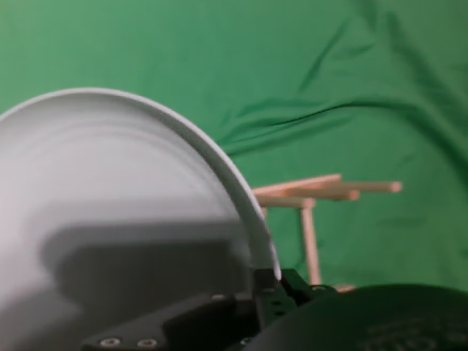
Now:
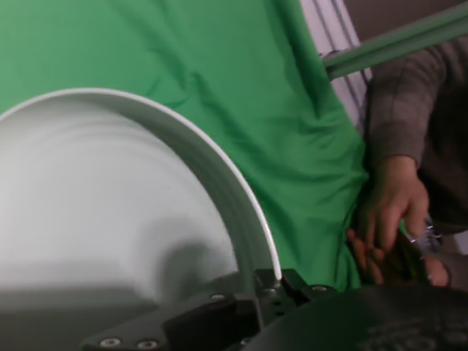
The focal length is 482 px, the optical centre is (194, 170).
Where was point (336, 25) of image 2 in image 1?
out of view
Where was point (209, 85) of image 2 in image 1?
[403, 27]
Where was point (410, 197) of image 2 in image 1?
out of view
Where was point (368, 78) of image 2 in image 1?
out of view
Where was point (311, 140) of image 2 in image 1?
out of view
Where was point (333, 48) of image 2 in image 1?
out of view
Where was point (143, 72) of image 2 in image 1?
[332, 12]
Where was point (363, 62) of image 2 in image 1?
out of view
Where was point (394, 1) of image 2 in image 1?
out of view
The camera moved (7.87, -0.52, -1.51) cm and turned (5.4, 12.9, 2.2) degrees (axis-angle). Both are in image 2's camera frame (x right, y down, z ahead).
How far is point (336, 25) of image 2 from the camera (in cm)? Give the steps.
Same point in image 1: out of view, so can't triangulate
Estimated depth: about 78.4 cm
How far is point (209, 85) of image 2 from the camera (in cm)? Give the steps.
Same point in image 1: (403, 27)
Lens distortion: small
With the camera's turn undone = (403, 27) rotated by (-5.4, -12.9, -2.2) degrees = (276, 78)
Disparity in x = 276 - 209 = 67 px
Pixels from centre = 276 - 194 = 82 px
Depth = (focal length * move right - pixels from centre * move ahead) / disparity = (482 * 7.87 - 82 * (-1.51)) / 67 = (3793.34 - (-123.82)) / 67 = 3917.16 / 67 = 58.5 cm
